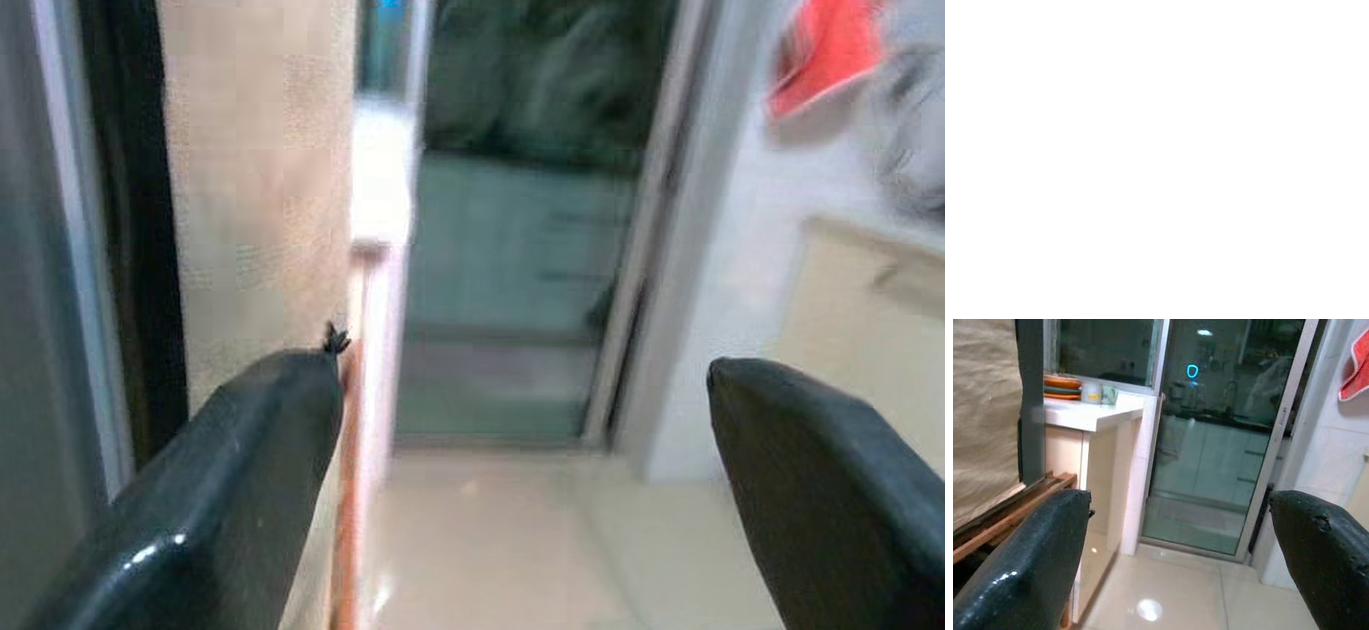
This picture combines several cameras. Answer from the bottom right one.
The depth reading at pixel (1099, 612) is 1.008m.
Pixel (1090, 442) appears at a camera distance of 0.706m.
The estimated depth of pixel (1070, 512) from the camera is 0.081m.
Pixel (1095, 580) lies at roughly 1.004m from the camera.
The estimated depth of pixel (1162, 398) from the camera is 1.131m.
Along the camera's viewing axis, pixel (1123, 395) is 1.080m out.
